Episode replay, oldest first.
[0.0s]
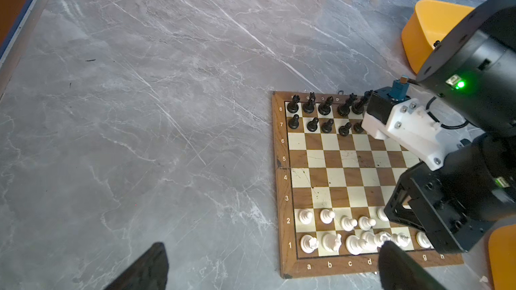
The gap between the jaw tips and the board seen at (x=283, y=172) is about 0.21 m.
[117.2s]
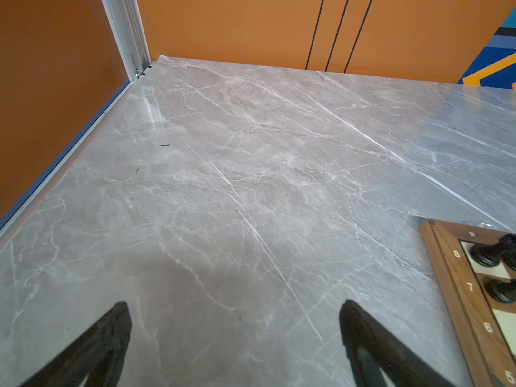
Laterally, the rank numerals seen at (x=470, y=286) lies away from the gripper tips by 0.18 m to the right.
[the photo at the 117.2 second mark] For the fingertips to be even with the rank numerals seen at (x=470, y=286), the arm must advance 0.05 m.
